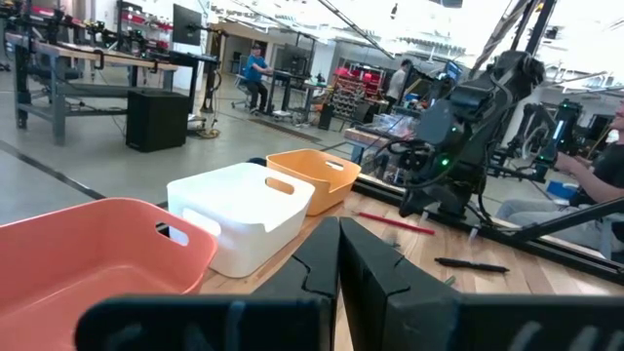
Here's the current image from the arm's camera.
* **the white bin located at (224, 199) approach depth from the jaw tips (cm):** 38.0
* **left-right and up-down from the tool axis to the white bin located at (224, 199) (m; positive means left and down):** (+0.159, +0.155)
